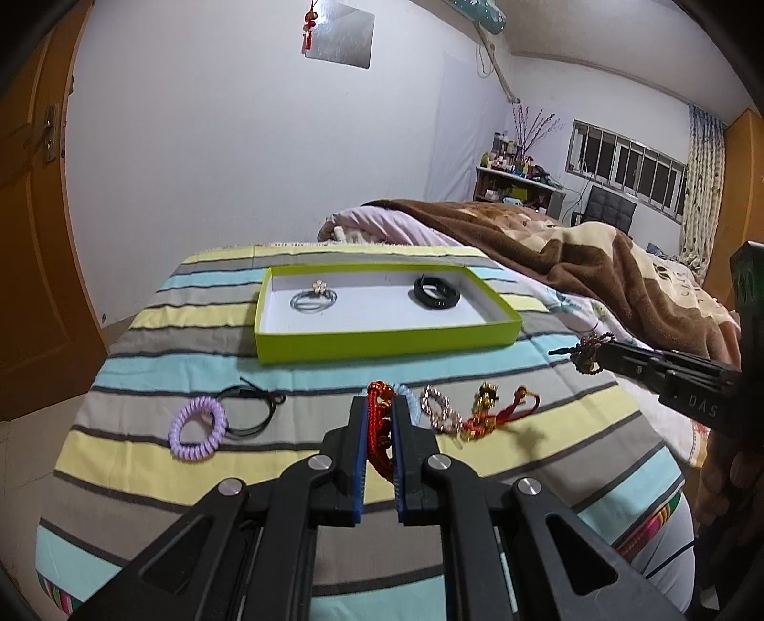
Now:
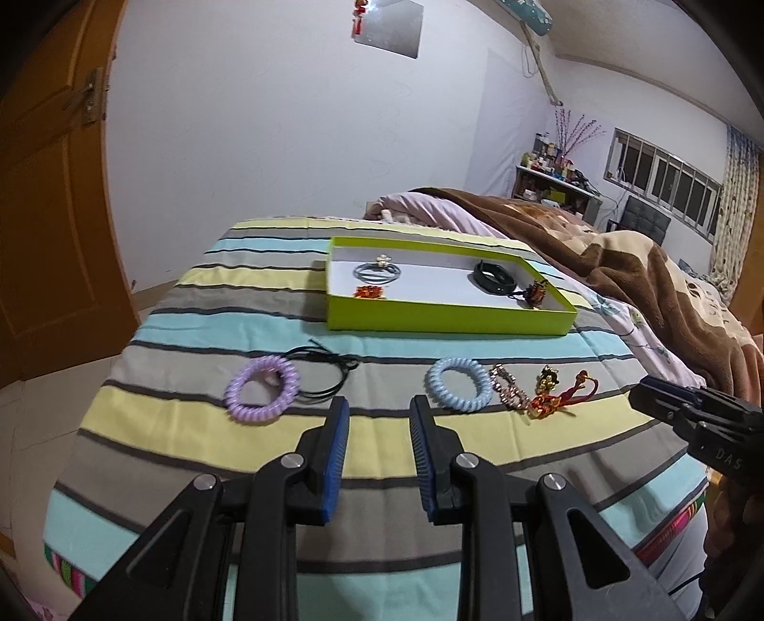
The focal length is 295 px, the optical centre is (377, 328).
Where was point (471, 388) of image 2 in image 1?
hidden
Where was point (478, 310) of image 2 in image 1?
[410, 332]
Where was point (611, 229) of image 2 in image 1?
[576, 220]
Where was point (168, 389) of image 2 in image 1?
[122, 431]
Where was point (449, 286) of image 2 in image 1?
[387, 307]
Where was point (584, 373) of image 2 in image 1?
[522, 389]
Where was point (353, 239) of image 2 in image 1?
[290, 266]
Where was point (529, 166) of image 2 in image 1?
[489, 166]
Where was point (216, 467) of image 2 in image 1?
[165, 501]
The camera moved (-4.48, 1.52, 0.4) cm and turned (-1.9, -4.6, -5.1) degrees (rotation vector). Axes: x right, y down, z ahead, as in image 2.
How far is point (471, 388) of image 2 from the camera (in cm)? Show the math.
Match in image 1: hidden, so can't triangulate
Depth ≈ 22.2 cm
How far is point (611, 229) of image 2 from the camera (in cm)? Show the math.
Match in image 1: (576, 220)
Lens distortion: too large to triangulate
Depth ≈ 168.2 cm
